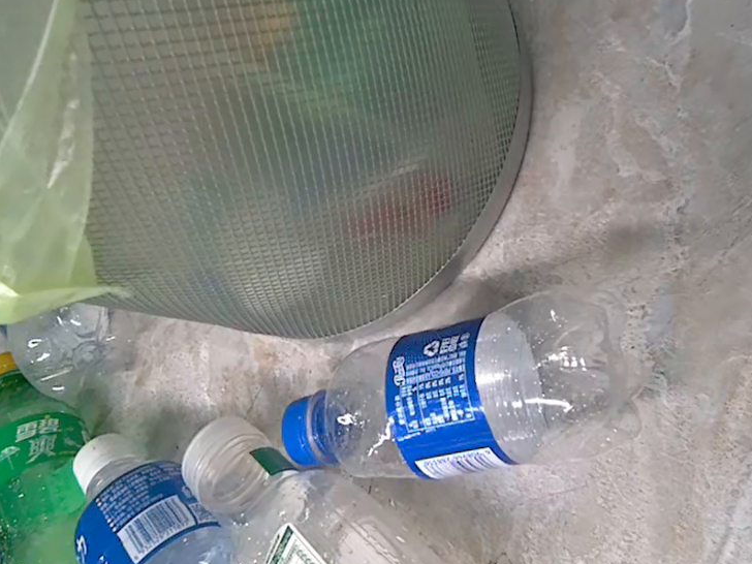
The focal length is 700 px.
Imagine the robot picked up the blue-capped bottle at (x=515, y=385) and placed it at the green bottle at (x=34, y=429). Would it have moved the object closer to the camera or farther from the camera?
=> farther
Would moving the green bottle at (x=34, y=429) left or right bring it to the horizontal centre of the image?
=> right
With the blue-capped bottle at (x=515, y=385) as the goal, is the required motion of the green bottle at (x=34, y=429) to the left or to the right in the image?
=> right
